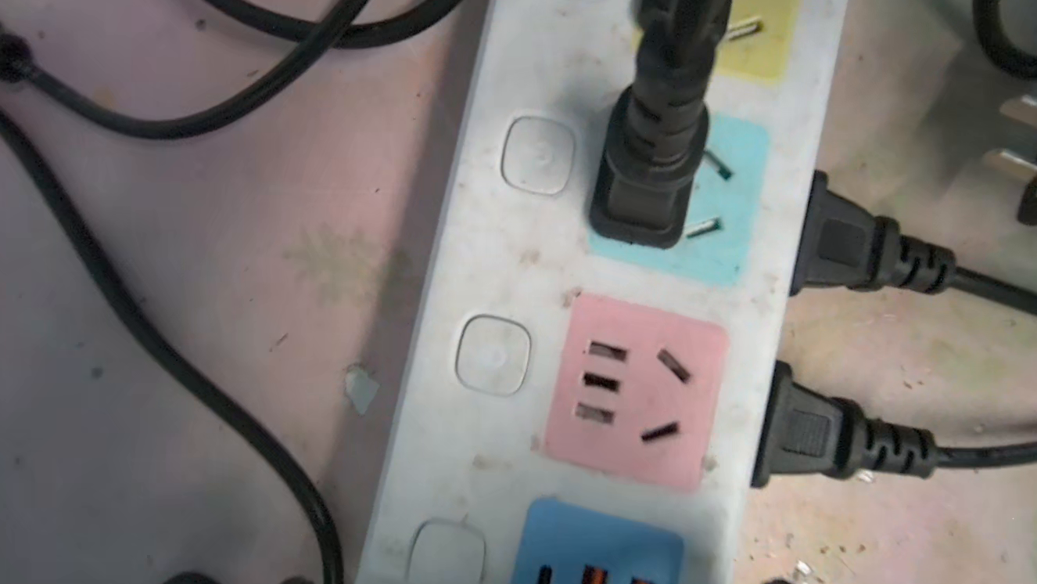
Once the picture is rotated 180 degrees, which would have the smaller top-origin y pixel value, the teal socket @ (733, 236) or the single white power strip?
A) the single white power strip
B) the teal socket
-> A)
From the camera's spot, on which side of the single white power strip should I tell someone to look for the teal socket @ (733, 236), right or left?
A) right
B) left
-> A)
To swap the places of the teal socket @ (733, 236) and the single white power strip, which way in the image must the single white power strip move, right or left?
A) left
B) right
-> B)
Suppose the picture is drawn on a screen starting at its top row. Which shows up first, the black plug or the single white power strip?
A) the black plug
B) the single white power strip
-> A)
